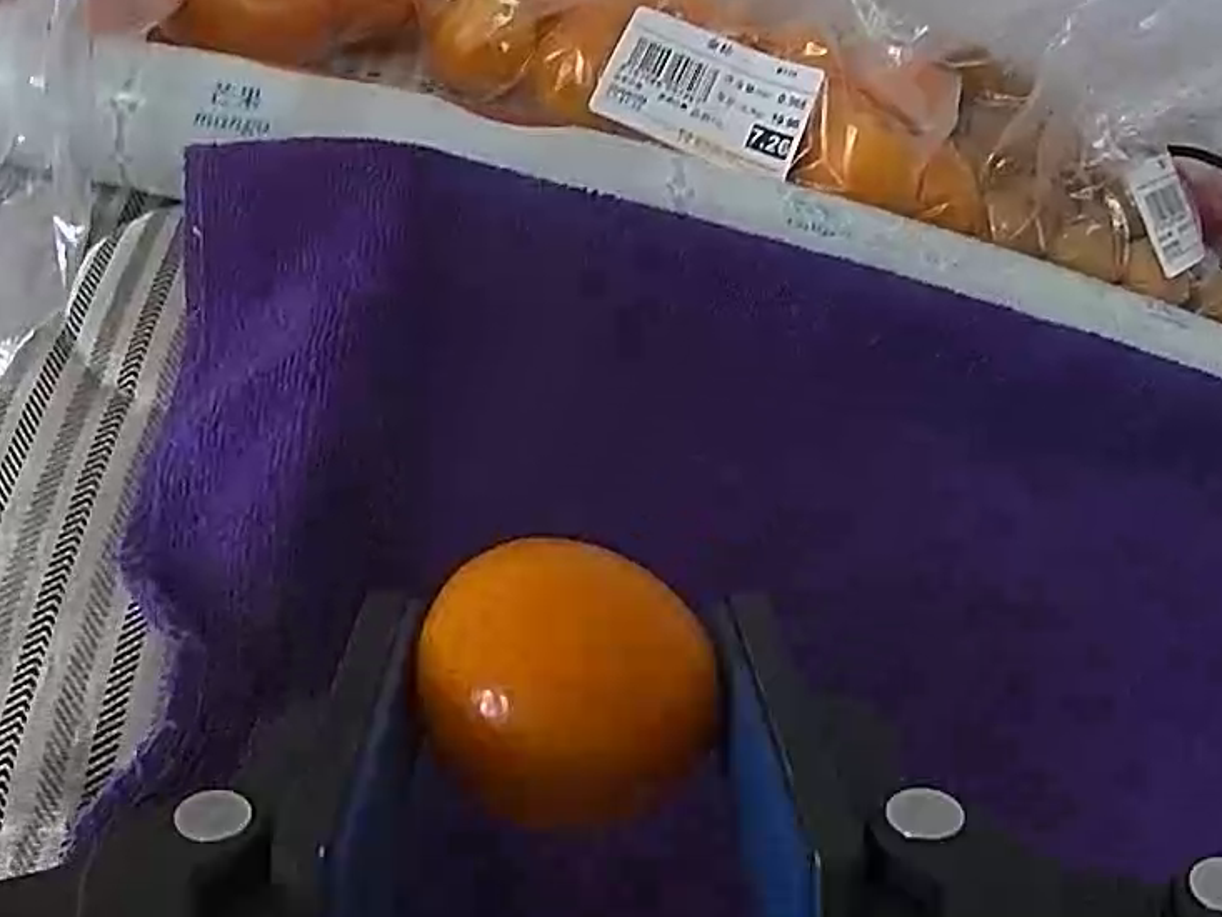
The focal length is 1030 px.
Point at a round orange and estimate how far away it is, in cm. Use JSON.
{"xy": [565, 681], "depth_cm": 9.9}
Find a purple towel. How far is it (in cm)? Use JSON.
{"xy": [1159, 614], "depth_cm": 20.3}
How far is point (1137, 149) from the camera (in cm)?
28.3
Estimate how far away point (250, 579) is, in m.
0.12
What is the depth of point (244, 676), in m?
0.11
